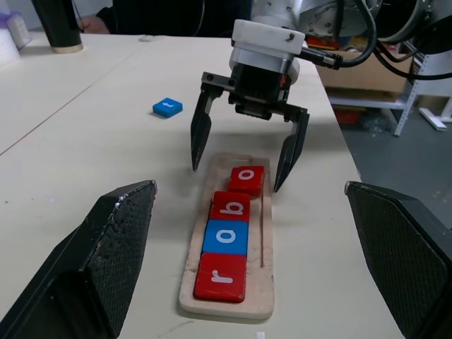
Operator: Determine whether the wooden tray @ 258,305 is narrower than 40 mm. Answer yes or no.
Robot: No.
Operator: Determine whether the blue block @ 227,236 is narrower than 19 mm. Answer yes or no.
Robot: No.
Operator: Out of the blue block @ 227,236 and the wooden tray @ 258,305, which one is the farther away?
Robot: The blue block.
